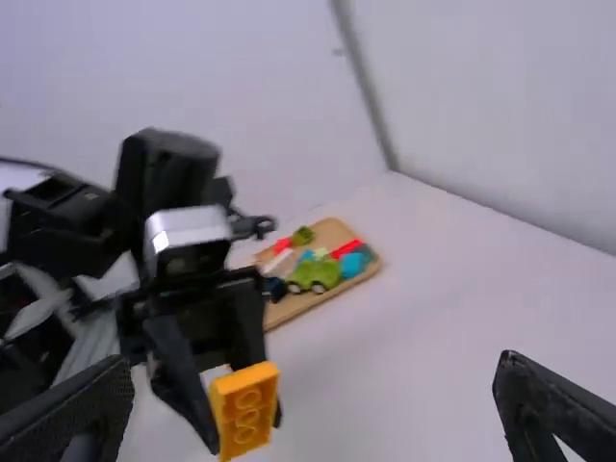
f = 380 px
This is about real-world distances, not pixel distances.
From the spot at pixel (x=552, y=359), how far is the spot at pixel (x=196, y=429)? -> 333 mm
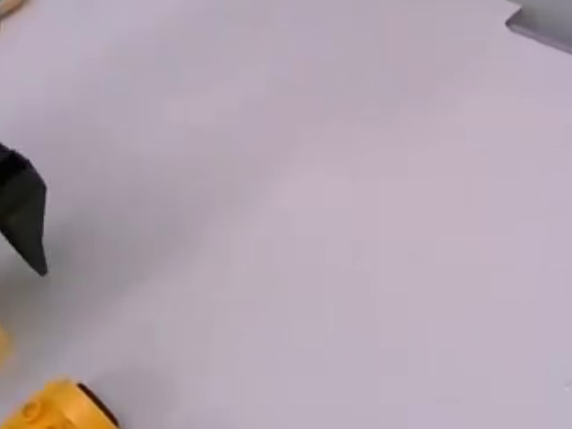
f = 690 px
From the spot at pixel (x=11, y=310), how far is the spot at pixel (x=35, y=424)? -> 86 mm
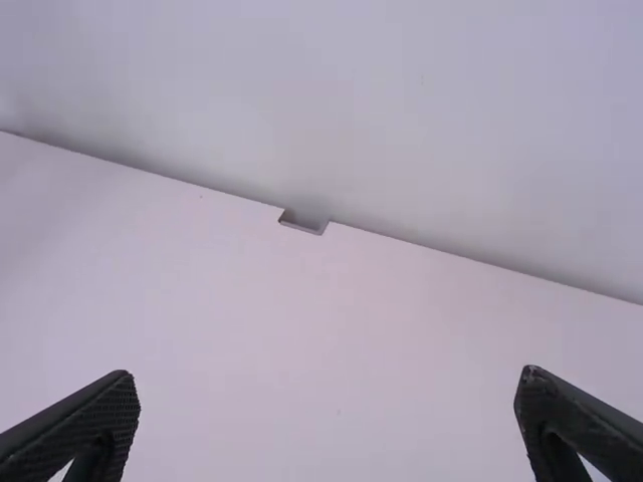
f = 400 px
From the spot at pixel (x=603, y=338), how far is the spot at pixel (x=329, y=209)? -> 355 mm
